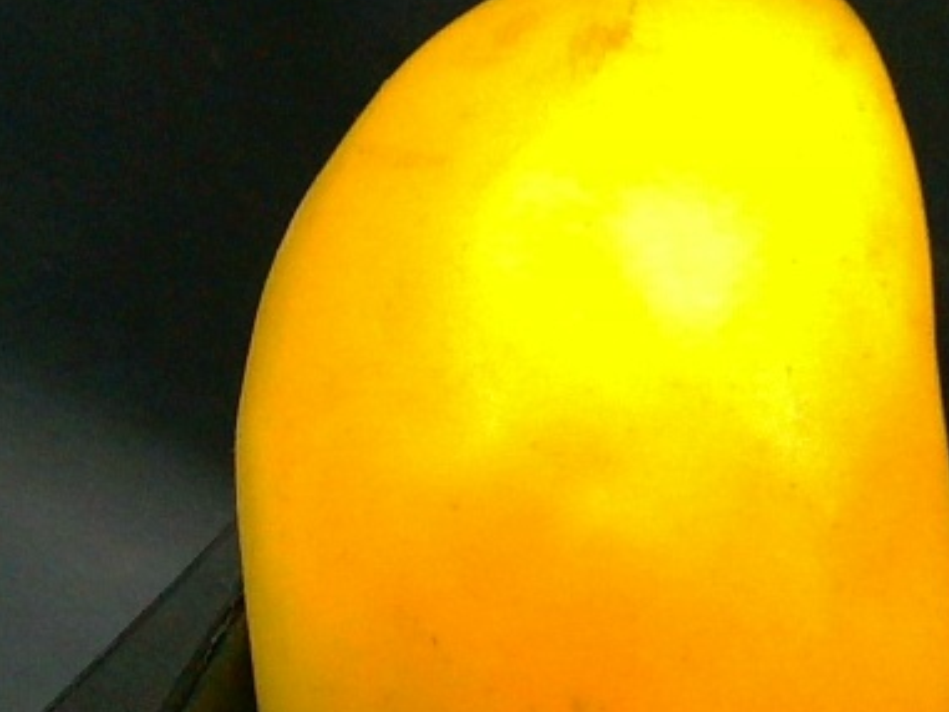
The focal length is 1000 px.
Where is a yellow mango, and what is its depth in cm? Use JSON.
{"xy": [606, 588], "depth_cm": 6.4}
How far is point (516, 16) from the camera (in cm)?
7.9
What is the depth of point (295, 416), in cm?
7.2
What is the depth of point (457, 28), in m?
0.08
